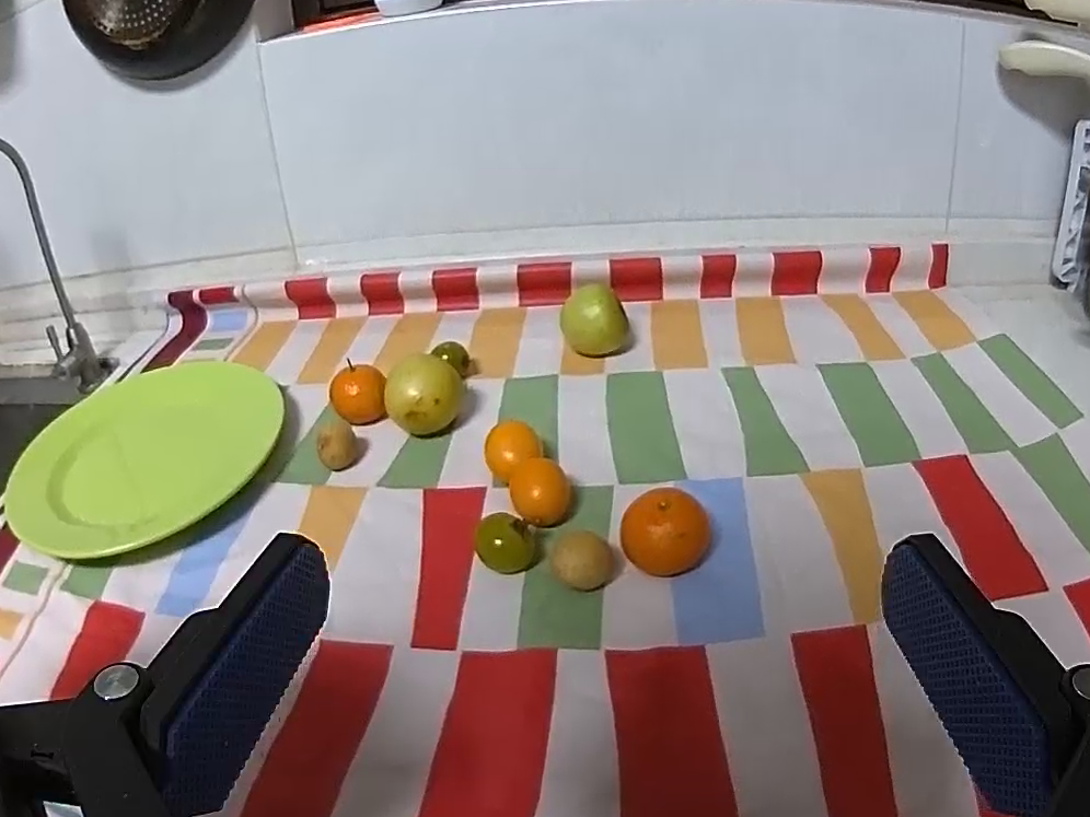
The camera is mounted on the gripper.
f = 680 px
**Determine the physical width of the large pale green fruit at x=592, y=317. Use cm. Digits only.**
4.6

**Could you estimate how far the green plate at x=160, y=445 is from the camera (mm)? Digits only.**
390

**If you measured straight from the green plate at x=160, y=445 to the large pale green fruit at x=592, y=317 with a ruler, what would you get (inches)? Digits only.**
12.6

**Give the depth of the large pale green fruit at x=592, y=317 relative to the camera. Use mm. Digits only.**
464

